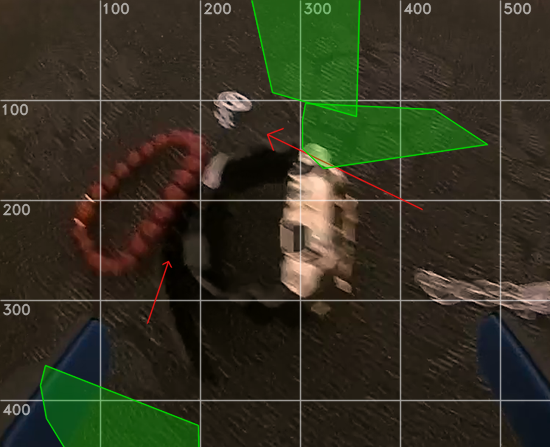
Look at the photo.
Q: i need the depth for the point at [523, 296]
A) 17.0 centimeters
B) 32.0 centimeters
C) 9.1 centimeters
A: A
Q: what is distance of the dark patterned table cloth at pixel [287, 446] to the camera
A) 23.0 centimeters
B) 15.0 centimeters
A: B
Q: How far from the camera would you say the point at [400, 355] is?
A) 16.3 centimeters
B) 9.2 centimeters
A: A
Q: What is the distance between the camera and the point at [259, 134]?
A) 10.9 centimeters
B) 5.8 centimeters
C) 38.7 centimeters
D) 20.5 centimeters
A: D
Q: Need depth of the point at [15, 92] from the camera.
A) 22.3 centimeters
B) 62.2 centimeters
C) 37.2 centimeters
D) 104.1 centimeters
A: A
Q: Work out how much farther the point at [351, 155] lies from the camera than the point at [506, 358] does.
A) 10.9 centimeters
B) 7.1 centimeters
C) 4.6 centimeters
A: A
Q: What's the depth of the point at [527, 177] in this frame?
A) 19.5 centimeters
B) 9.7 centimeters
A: A
